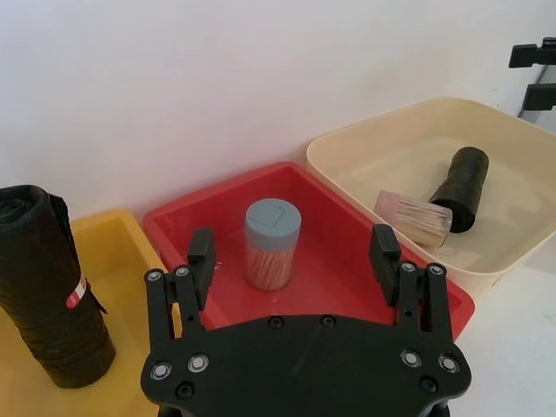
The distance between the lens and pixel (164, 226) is 34.8cm.
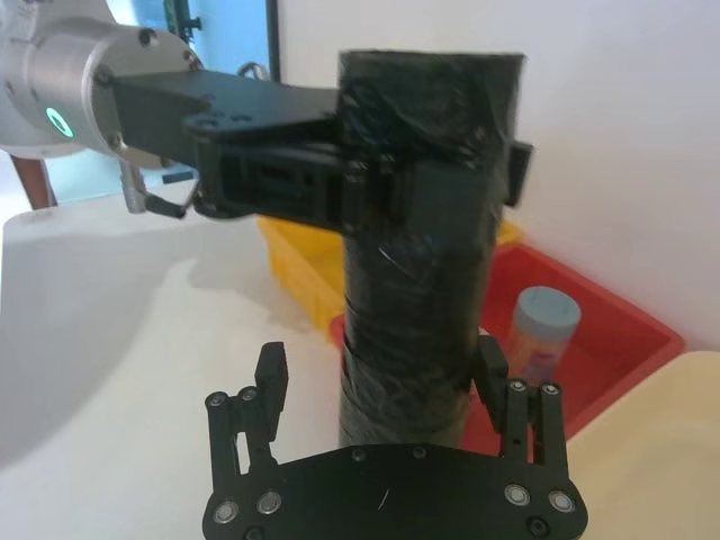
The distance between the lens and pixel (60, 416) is 36.1cm.
